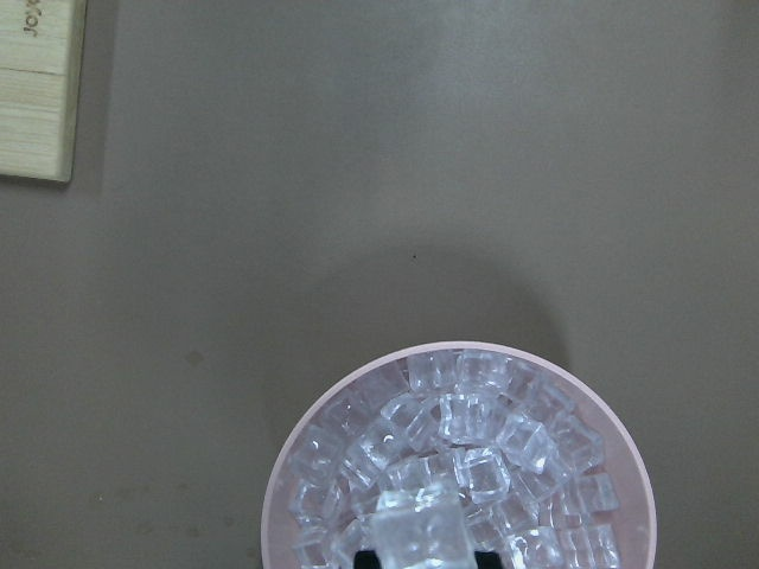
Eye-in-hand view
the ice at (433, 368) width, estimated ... 23 mm
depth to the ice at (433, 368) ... 283 mm
